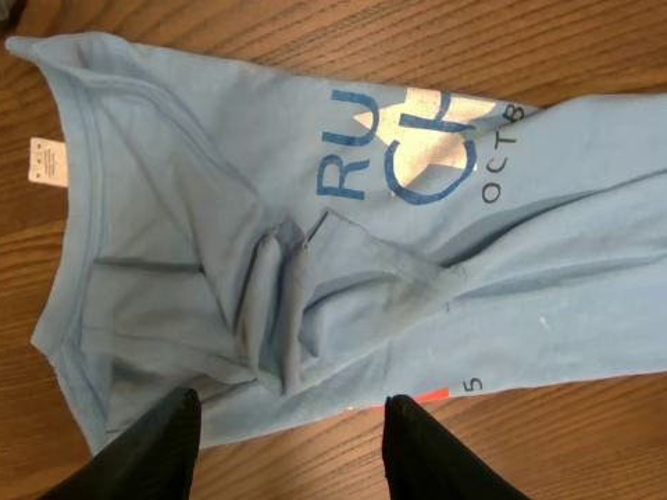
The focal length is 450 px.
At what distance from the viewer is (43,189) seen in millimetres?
261

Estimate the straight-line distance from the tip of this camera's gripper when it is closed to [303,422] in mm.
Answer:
232

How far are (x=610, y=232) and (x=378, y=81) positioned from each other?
0.632 ft

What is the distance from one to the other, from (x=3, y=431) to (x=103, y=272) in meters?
0.13

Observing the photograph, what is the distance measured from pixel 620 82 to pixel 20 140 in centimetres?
38.0

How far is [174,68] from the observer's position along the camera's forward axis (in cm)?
26.0

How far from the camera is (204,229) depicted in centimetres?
28.2

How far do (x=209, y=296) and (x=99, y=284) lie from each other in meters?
0.07

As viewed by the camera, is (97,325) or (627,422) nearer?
(97,325)

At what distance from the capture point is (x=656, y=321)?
13.66 inches

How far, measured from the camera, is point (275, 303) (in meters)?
0.30

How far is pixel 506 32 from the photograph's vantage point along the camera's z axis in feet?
0.95

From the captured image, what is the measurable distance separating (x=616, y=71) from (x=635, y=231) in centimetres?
10.9

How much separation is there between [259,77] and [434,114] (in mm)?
111

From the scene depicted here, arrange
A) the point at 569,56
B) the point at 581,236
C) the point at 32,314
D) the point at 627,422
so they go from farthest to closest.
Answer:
the point at 627,422 > the point at 581,236 > the point at 569,56 > the point at 32,314

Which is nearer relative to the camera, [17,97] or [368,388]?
[17,97]

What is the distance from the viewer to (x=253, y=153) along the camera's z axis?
10.93 inches

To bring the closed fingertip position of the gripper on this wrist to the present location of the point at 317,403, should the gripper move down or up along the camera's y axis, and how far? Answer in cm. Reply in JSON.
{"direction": "down", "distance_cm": 7.2}

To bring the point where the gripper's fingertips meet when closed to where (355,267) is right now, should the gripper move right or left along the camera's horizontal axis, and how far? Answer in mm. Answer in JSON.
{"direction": "right", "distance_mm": 23}

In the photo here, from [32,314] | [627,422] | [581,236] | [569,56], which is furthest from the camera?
[627,422]

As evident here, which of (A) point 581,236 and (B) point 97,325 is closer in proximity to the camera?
(B) point 97,325

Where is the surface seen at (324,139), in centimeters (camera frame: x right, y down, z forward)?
(-0.6, -6.9, 28.3)

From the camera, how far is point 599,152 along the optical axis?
12.32 inches

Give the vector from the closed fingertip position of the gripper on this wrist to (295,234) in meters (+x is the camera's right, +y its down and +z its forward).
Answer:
(-0.016, -0.044, 0.197)

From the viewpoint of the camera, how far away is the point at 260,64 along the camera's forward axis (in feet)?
0.88

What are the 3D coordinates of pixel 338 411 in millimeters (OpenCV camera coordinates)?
(3, 113, 316)

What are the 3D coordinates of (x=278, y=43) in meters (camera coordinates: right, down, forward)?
(-0.033, -0.124, 0.268)
